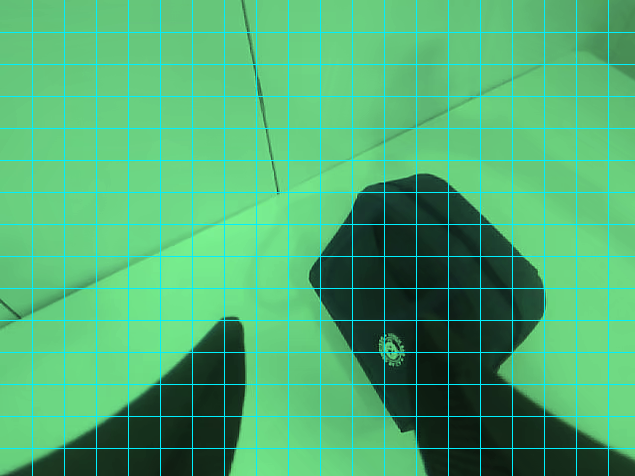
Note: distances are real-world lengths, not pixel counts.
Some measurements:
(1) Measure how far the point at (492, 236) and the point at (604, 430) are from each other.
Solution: 26.0 centimetres
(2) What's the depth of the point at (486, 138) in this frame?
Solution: 77.1 centimetres
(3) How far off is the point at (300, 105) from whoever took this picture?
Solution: 63.1 centimetres
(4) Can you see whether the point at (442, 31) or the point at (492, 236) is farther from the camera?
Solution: The point at (442, 31)
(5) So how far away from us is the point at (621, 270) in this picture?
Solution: 62.7 centimetres
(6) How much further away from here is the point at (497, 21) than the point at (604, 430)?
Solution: 20.0 centimetres
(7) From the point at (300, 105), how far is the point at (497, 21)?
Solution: 33.2 centimetres
